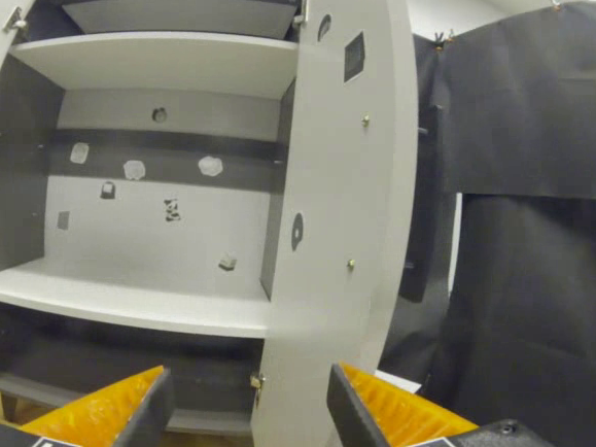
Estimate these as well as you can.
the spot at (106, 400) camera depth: 9 centimeters
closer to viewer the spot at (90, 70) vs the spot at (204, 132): the spot at (90, 70)
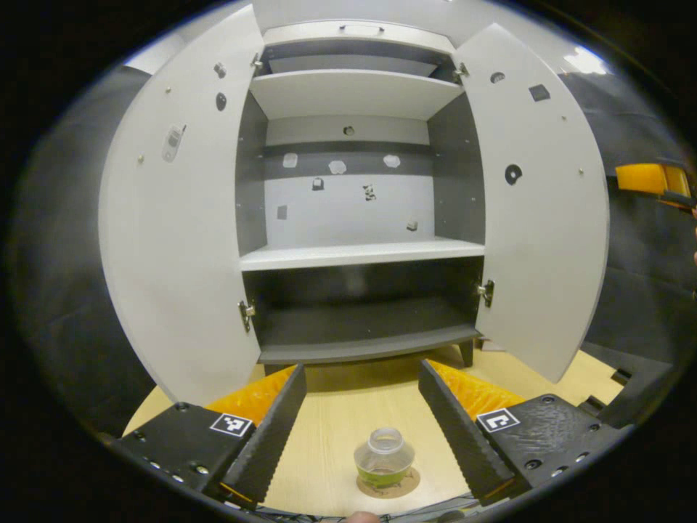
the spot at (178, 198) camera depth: 19 centimeters
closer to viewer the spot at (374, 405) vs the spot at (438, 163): the spot at (374, 405)
